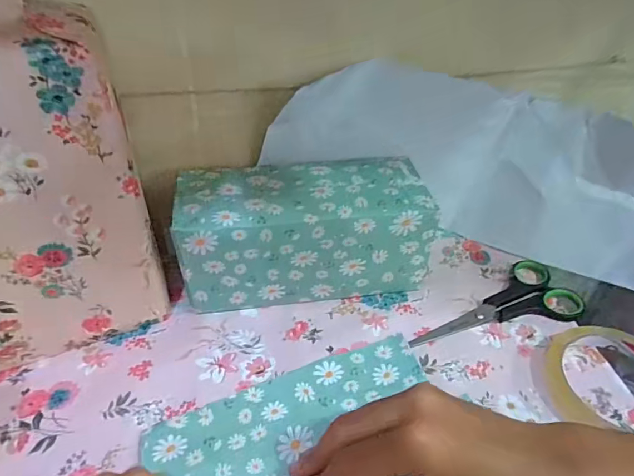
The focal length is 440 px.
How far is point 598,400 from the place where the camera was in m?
0.30

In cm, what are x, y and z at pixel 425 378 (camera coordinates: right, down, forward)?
(7.5, 9.8, 30.8)

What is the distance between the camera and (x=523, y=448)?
0.702ft

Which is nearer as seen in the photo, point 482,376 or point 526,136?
point 482,376

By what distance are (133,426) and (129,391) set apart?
2.6 centimetres

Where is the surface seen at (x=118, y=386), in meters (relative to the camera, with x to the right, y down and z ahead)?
(-0.133, 0.099, 0.297)

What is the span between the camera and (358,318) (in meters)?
0.35

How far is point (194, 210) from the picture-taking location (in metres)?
0.31

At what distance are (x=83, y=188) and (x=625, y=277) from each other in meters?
0.42

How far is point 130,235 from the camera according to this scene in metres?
0.29

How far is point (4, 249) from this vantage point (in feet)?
0.84

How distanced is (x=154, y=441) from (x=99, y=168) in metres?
0.17

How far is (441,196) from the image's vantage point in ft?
1.38

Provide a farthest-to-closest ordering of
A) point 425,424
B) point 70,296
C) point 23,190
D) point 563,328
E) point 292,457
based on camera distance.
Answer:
point 563,328 > point 70,296 > point 292,457 > point 23,190 > point 425,424

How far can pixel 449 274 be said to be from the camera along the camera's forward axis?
38.8cm

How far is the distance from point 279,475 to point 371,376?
0.291 feet

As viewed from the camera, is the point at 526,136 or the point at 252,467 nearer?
the point at 252,467

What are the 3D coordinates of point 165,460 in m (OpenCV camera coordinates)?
(-0.089, 0.130, 0.260)

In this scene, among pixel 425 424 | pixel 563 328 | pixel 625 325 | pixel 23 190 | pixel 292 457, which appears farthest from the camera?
pixel 625 325

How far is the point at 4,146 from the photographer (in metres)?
0.23

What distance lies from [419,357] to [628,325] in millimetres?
345

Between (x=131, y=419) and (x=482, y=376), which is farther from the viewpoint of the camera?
(x=482, y=376)

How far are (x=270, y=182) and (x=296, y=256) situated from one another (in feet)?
0.19
